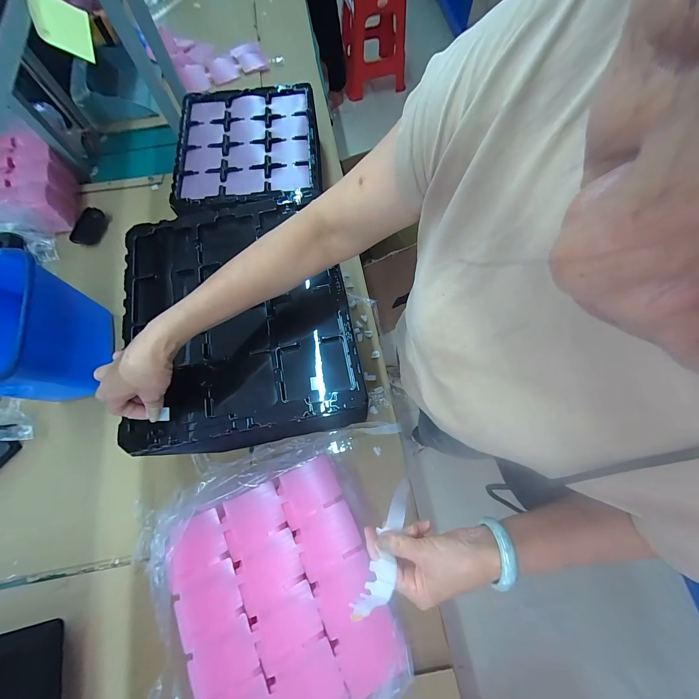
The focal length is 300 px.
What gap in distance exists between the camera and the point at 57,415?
672 mm

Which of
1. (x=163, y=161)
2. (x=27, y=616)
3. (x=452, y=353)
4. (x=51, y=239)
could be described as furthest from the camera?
(x=163, y=161)

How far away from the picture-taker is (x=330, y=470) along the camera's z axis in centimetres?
52.9

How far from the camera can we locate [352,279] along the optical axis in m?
0.74

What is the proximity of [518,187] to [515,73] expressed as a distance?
0.205 ft

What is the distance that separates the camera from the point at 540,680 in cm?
112.2

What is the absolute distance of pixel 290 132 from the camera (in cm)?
73.5

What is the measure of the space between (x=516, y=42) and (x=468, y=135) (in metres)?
0.05

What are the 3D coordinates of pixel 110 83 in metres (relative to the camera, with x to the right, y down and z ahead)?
(-0.792, -0.881, 0.991)

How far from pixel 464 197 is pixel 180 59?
152.5cm

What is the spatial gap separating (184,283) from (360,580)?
0.56m

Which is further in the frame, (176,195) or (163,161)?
(163,161)

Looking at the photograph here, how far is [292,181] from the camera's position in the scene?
2.266ft

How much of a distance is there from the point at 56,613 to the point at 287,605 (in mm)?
464

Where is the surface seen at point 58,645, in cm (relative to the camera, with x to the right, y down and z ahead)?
(-50.5, 51.5, 52.1)

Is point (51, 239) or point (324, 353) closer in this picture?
point (324, 353)

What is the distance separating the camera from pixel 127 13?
68.0 centimetres

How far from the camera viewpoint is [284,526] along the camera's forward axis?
1.677ft

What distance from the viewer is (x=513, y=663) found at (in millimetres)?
1153

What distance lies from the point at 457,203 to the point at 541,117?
0.216 feet

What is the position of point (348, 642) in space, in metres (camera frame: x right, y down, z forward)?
(-0.002, 0.449, 0.459)

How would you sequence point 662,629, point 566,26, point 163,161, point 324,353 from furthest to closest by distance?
point 662,629 → point 163,161 → point 324,353 → point 566,26

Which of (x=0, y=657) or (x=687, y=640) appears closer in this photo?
(x=0, y=657)
